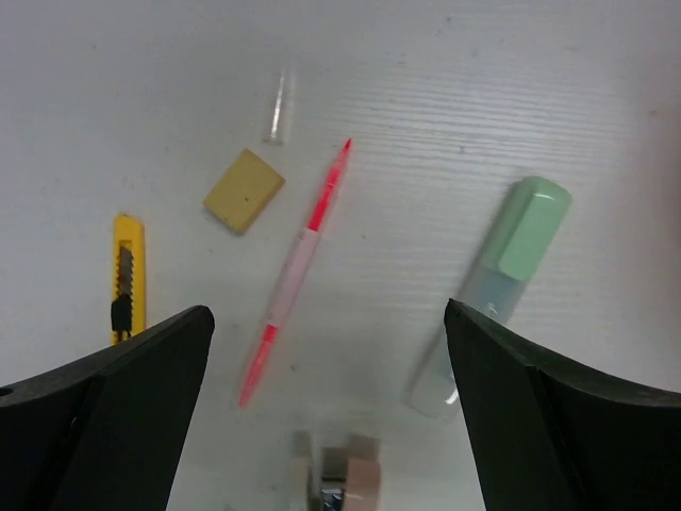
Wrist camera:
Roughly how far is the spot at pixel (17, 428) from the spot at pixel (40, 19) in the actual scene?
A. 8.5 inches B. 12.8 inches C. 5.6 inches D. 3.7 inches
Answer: A. 8.5 inches
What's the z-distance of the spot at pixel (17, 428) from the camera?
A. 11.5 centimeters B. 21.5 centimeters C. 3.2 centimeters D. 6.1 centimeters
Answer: D. 6.1 centimeters
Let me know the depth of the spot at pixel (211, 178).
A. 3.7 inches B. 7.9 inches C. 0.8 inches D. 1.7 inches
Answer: B. 7.9 inches
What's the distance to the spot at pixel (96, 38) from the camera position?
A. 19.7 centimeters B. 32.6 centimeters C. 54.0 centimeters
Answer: A. 19.7 centimeters
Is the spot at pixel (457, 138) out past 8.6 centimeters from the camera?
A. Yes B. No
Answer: A. Yes
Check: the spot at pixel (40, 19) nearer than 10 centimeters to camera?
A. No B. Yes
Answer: A. No
